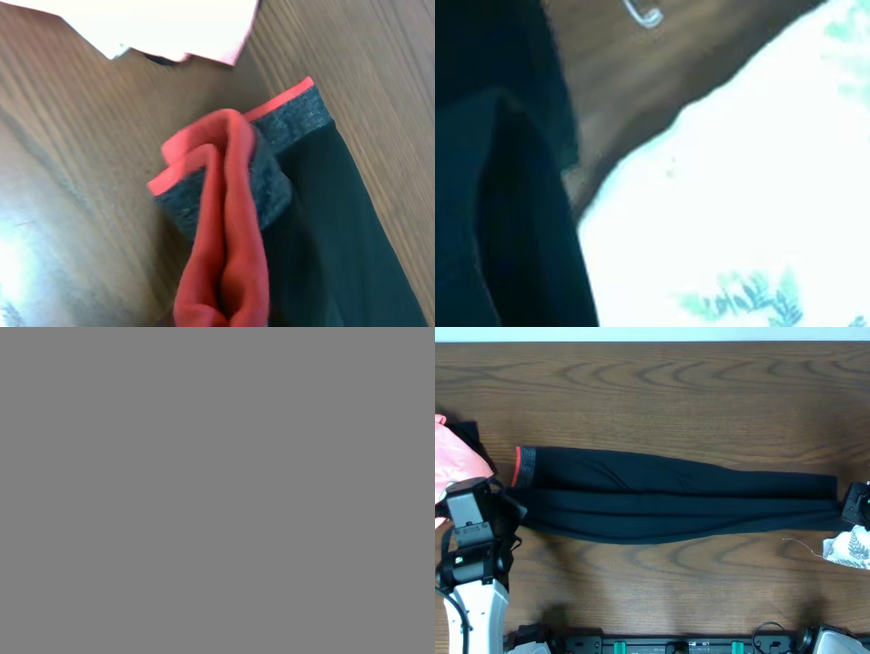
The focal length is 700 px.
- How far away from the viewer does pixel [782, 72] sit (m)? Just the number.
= 0.210
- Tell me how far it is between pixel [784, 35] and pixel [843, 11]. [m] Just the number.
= 0.016
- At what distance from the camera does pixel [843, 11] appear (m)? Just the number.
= 0.202
